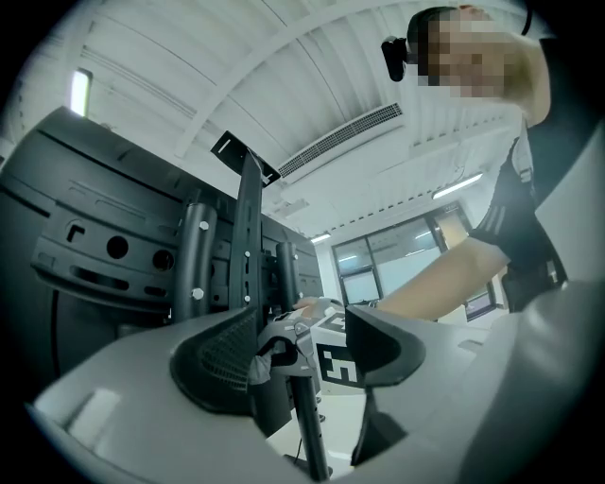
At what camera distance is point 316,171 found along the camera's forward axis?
4.982 ft

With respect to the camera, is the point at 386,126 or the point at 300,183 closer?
the point at 386,126

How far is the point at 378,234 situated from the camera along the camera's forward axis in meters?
3.506

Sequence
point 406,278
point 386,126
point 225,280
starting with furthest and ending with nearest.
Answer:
point 406,278, point 386,126, point 225,280

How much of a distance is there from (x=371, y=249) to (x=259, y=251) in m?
3.744

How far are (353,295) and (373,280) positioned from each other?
0.658 metres

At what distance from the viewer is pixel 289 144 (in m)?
1.456

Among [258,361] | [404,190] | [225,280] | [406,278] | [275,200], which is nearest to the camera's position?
[258,361]

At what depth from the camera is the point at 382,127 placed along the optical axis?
1.030 meters

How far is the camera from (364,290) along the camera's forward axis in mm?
3299

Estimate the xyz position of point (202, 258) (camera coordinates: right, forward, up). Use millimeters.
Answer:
(-131, 169, -27)

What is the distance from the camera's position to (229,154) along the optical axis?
1.401 ft

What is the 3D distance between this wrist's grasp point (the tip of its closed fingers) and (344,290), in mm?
3856

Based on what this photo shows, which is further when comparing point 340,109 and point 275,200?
point 275,200

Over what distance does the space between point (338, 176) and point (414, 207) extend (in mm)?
2585

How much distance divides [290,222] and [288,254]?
8.819ft

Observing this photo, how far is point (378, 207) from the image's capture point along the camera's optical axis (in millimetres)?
3006

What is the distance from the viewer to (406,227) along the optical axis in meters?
3.146

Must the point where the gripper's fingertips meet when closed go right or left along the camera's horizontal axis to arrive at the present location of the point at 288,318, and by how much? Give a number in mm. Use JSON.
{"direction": "left", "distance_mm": 27}

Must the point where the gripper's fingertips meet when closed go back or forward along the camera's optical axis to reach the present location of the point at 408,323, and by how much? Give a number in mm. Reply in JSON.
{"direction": "back", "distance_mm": 61}

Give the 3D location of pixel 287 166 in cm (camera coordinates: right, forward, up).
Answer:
(-14.4, 145.8, 78.6)

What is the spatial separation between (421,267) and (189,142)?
4.569 metres

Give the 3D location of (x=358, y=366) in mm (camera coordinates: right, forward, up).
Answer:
(36, 67, -79)

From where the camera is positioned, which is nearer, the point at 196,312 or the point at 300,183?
the point at 196,312

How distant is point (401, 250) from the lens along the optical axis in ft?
10.174

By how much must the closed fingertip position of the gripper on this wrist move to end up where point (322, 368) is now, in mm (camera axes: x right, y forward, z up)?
(17, 18, -93)

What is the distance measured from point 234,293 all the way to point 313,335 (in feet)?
0.530
